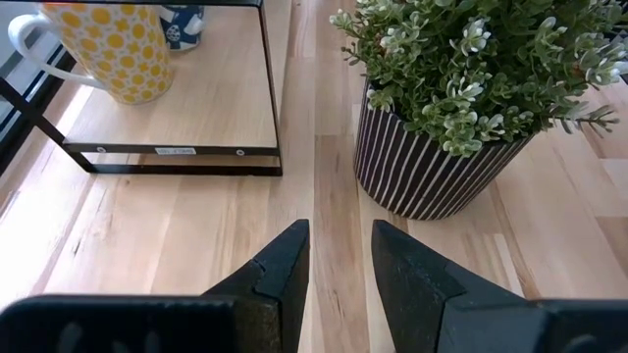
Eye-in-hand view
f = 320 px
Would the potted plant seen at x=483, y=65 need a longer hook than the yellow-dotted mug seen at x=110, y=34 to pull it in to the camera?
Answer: no
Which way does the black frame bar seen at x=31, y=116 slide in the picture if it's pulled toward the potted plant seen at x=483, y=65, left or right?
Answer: right
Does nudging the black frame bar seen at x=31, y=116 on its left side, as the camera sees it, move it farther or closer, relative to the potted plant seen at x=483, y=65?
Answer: closer
